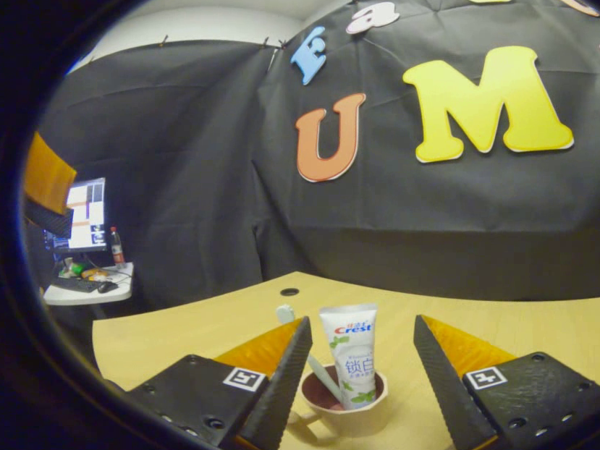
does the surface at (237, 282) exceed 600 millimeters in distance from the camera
yes
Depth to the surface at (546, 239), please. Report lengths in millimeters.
227
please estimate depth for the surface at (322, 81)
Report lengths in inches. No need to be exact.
26
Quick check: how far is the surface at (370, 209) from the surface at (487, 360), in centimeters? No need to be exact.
49
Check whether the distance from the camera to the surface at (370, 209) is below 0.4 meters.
no
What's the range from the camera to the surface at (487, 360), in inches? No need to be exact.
2
